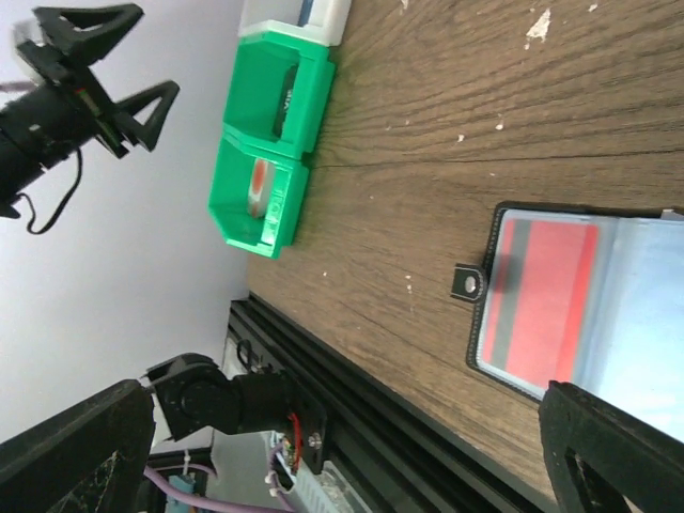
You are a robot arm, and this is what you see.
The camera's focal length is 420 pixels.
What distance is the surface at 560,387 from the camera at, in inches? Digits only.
3.5
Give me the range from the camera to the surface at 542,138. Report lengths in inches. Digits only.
9.3
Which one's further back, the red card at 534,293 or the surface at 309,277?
surface at 309,277
